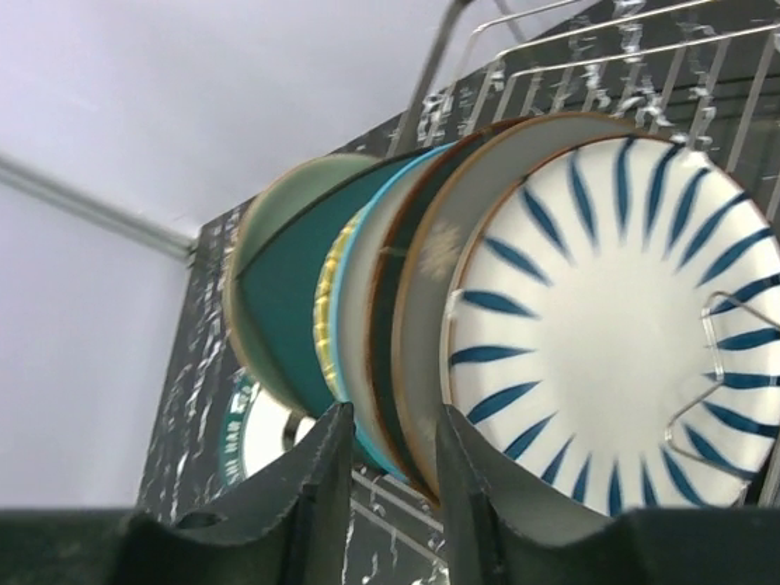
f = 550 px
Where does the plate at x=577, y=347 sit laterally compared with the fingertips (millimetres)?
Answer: Right by 86 mm.
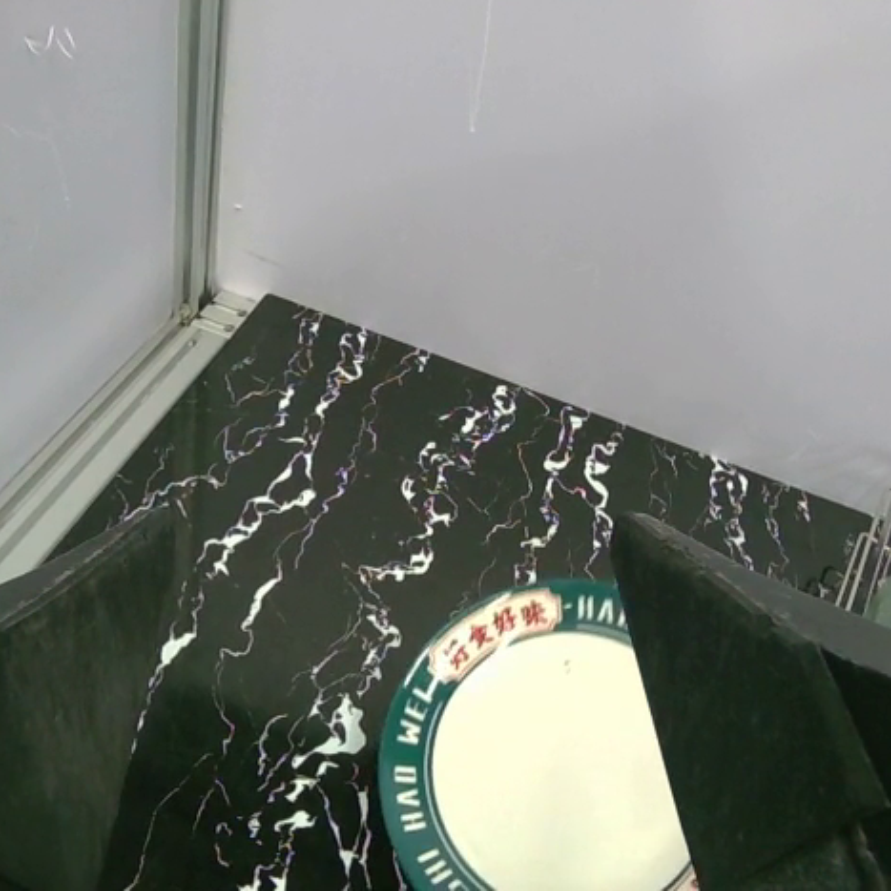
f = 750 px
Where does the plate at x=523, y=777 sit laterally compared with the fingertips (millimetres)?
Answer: Right by 63 mm.
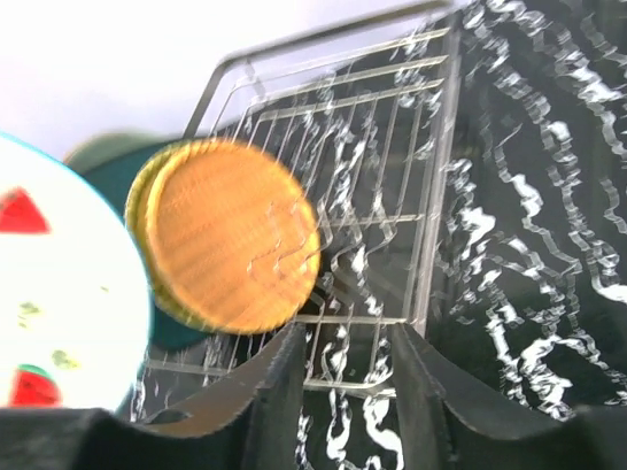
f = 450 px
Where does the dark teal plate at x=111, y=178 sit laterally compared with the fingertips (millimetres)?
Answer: Left by 210 mm.
